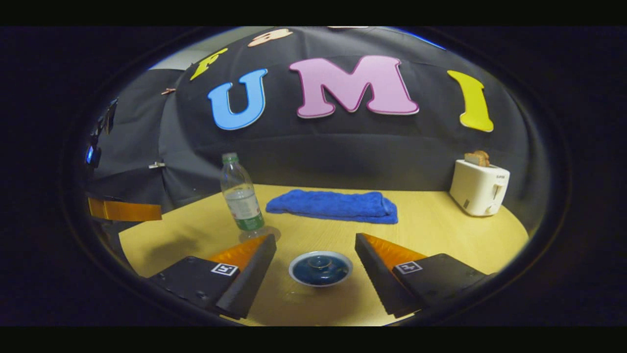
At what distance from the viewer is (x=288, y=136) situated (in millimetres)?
562

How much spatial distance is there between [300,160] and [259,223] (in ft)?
1.181

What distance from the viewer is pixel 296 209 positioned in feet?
1.471

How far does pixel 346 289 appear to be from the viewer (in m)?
0.186

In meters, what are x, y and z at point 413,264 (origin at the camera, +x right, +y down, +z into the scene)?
(0.062, 0.050, 0.073)

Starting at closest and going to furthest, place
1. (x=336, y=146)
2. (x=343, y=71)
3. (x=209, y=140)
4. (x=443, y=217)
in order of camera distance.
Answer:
(x=443, y=217) < (x=343, y=71) < (x=336, y=146) < (x=209, y=140)

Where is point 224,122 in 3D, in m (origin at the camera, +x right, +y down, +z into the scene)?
(-0.394, -0.365, 0.608)

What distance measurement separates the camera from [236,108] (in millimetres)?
547

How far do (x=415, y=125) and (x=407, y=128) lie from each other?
2.9 cm

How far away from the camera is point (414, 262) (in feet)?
0.245

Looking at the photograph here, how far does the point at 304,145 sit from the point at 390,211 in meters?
0.384

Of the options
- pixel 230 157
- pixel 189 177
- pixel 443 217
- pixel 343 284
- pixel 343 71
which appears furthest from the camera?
pixel 189 177

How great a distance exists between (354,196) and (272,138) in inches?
15.58

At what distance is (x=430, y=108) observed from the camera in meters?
0.320

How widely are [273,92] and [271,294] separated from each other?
647 millimetres

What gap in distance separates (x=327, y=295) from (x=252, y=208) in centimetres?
23.0

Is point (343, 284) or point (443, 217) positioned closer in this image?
point (343, 284)

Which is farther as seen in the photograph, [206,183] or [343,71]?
[206,183]

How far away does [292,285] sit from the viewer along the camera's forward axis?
20.4cm

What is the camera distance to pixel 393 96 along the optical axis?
35.0 centimetres

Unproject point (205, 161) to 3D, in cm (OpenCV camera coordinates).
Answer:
(-62.7, -21.4, 81.2)

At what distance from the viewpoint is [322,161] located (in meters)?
0.582

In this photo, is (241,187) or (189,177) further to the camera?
(189,177)
